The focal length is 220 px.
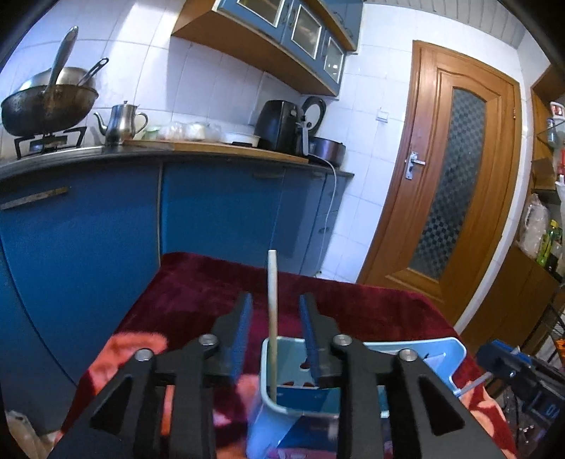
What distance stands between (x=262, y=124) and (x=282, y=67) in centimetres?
38.7

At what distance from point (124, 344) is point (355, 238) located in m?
1.459

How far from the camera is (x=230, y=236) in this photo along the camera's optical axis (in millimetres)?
653

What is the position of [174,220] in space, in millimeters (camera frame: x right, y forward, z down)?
(-240, 467, -50)

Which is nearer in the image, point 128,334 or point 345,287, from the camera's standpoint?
point 128,334

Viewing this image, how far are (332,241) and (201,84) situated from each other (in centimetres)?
130.8

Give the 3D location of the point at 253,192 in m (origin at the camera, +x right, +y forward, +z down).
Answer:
(-0.074, 0.664, -0.153)

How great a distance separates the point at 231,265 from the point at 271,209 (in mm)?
420

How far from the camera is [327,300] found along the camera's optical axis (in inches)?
14.30

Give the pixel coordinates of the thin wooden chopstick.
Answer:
(272,318)

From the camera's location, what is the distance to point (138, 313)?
236 mm

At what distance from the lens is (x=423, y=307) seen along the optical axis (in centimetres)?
38.1

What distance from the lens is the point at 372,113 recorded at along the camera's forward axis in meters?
1.162

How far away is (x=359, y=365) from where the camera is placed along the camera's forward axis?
6.3 centimetres

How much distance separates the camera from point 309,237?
1191mm

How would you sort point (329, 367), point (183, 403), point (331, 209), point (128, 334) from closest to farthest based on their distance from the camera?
point (183, 403) → point (329, 367) → point (128, 334) → point (331, 209)

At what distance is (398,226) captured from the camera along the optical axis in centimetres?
123.7

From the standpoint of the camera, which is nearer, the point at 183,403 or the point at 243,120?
the point at 183,403
